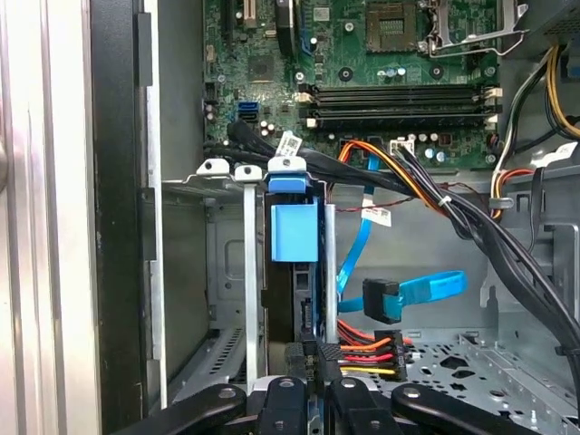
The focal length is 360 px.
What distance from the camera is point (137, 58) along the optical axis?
15.2 cm

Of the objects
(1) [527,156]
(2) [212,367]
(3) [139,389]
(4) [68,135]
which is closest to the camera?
(3) [139,389]

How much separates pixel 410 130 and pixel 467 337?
0.185m

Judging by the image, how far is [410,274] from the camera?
317 mm

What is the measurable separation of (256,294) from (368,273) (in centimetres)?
17.4

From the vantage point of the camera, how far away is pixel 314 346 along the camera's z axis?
0.159m

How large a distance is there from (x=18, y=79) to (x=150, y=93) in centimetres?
27.5

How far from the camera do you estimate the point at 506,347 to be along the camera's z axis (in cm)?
29.0

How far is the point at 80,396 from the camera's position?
0.340m

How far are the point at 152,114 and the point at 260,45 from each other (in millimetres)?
182

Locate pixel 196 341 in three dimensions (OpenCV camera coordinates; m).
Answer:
(-0.068, 0.089, 0.265)

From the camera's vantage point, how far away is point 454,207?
244 mm

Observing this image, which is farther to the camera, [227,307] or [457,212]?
[227,307]

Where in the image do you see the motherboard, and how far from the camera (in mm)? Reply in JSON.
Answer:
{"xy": [380, 53], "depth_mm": 298}

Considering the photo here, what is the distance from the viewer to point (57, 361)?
1.115ft

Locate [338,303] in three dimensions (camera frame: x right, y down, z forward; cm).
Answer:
(3.1, 5.0, 22.2)

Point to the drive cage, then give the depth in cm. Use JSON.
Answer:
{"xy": [214, 271], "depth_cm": 32.3}

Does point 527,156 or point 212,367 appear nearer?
point 212,367

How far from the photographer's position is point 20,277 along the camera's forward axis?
339 millimetres

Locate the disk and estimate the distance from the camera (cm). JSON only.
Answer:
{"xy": [294, 271], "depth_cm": 17.0}
